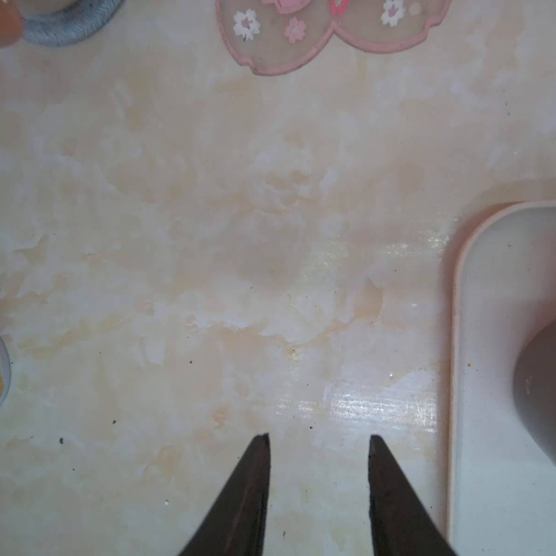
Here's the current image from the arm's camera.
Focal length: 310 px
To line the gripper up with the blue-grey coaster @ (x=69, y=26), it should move fourteen centimetres to the left and twelve centimetres up.
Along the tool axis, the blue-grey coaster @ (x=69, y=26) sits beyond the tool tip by fifteen centimetres.
